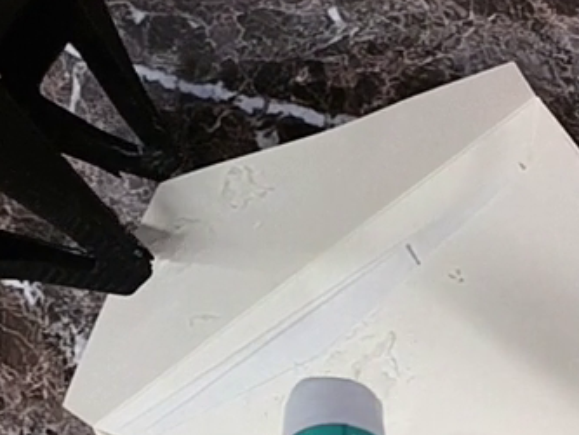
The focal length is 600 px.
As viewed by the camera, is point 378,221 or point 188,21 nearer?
point 378,221

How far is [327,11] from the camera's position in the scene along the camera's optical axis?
217 millimetres

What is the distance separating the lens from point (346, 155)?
207mm

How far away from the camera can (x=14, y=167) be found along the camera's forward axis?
5.19 inches

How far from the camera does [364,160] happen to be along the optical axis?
204 millimetres

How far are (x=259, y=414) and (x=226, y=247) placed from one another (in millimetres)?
63

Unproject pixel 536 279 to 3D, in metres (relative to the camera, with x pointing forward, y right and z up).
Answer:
(0.176, 0.078, -0.019)

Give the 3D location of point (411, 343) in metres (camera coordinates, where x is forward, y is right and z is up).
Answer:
(0.189, 0.040, -0.041)

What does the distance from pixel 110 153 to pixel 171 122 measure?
0.119 feet

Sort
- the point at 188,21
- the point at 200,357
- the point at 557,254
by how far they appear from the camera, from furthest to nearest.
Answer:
the point at 188,21, the point at 200,357, the point at 557,254

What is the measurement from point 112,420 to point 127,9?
0.181m

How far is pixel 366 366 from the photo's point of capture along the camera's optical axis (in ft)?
0.636

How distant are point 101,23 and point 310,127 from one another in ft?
0.270

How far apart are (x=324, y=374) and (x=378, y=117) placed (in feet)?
0.298

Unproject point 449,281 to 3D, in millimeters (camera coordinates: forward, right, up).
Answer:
(187, 52, -20)

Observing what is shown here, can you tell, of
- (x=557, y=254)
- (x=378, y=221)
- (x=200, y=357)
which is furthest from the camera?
(x=200, y=357)

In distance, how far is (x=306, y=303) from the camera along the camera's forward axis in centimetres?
20.5

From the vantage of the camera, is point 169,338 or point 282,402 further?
point 169,338

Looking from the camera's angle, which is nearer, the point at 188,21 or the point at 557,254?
the point at 557,254

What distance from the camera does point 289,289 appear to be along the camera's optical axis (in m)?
0.209

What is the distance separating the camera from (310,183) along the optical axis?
211mm

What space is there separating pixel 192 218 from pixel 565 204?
13.6 cm

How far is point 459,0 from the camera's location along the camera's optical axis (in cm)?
19.7
